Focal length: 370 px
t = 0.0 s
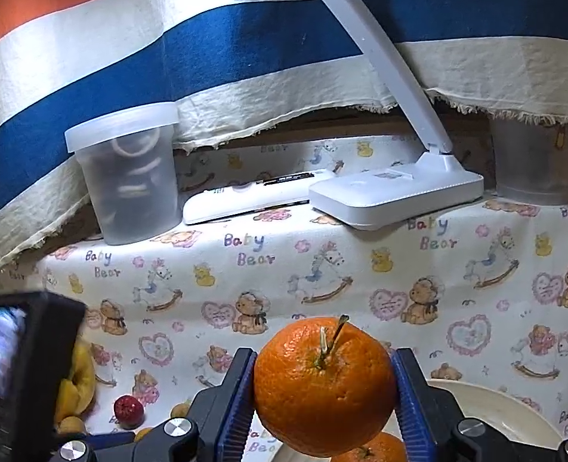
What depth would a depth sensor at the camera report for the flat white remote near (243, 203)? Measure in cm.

30.7

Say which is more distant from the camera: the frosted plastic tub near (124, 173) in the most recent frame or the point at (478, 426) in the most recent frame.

frosted plastic tub near (124, 173) in the most recent frame

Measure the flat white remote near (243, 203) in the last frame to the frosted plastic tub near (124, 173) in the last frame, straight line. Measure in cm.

10.4

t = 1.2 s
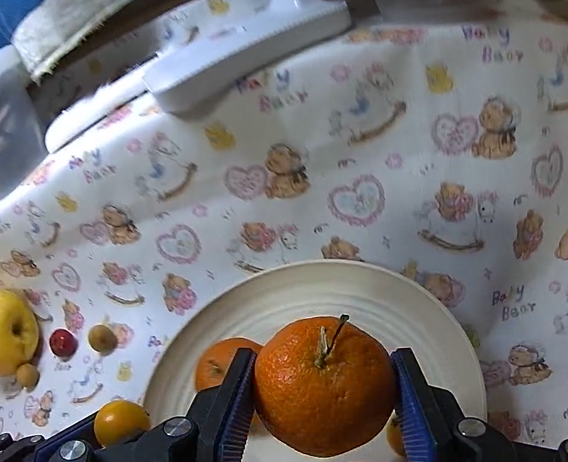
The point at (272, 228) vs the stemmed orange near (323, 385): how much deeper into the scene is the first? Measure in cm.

15.6

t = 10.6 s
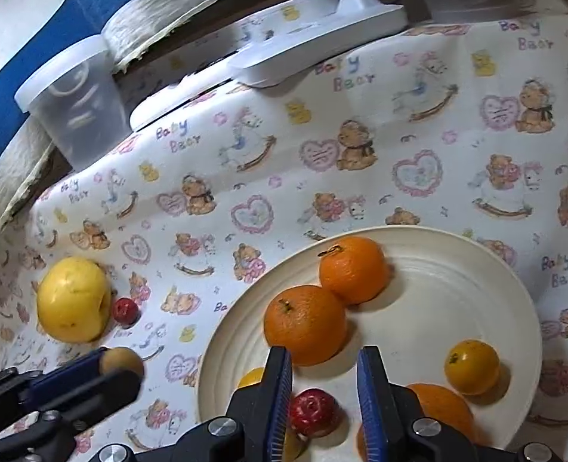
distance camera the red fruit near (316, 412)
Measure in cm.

16.1

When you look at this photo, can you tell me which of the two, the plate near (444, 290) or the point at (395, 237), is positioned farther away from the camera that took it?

point at (395, 237)

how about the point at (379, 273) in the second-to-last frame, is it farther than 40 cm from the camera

No.

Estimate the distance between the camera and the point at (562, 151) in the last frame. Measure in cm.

19.0

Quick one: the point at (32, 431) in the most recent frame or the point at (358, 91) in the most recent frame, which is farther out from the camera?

point at (358, 91) in the most recent frame

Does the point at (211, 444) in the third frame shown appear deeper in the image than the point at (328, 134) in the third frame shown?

No.

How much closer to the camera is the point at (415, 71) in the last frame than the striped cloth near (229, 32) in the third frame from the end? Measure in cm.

4.1

